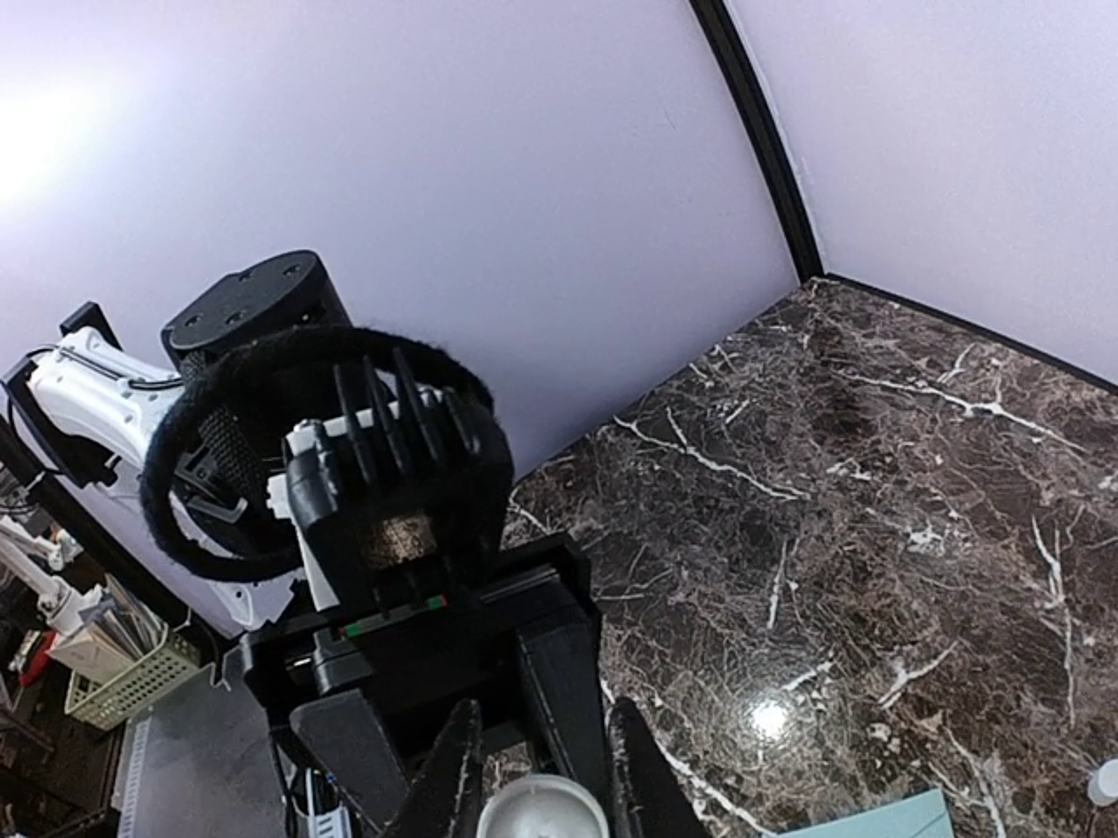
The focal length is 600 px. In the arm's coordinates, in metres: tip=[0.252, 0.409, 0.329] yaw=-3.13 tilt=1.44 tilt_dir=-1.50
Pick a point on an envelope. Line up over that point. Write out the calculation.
Envelope: at (917, 816)
Where the gripper would land: below the picture
Gap right in the picture ≈ 0.094 m
Gap up in the picture ≈ 0.032 m
Picture right, in the arm's axes = (cos(yaw), sin(yaw)) = (cos(-3.13), sin(-3.13)) = (-1.000, -0.012)
Picture up, in the arm's axes = (-sin(yaw), cos(yaw)) = (0.012, -1.000)
Move = gap right * picture right + gap up * picture up = 0.094 * (-1.000, -0.012) + 0.032 * (0.012, -1.000) = (-0.094, -0.033) m
Goal = tip + move = (0.252, 0.409) + (-0.094, -0.033) = (0.158, 0.376) m
Distance to move = sqrt((-0.094)^2 + (-0.033)^2) = 0.100 m
Lined up to begin with (within 0.02 m)? 0.100 >= 0.02, so no
